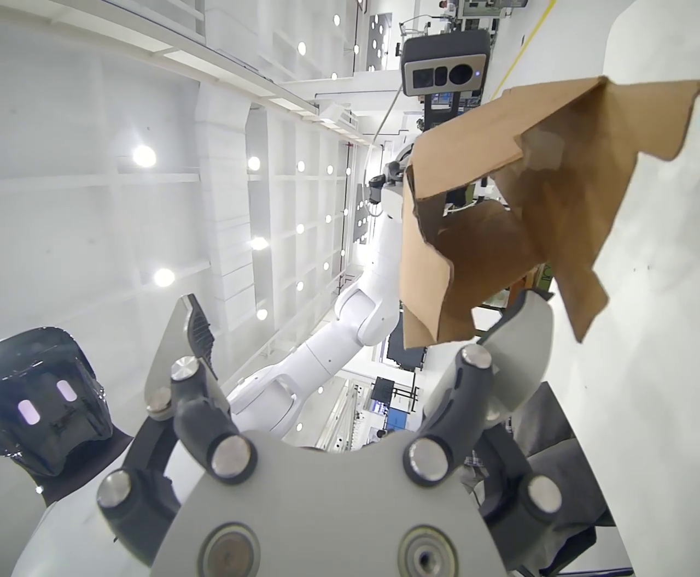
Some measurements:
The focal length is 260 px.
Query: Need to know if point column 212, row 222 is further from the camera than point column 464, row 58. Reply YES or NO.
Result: YES
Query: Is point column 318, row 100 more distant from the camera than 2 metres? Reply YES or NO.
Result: YES
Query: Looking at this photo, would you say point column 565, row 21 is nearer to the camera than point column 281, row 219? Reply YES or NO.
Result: YES
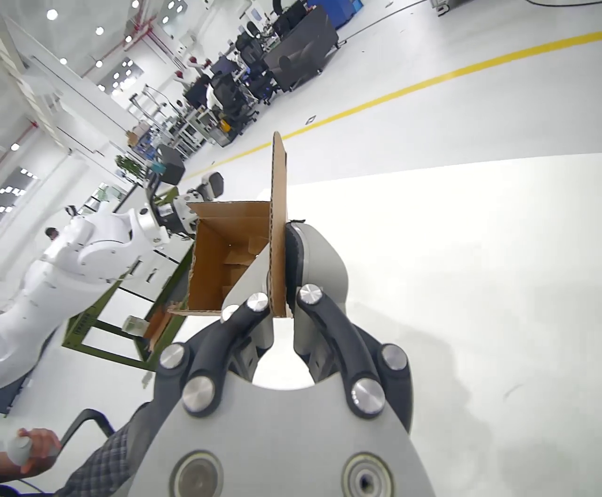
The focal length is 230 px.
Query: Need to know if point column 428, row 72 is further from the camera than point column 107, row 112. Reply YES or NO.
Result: NO
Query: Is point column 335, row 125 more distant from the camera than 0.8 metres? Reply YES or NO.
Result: YES
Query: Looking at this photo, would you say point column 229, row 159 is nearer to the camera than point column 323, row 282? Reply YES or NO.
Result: NO
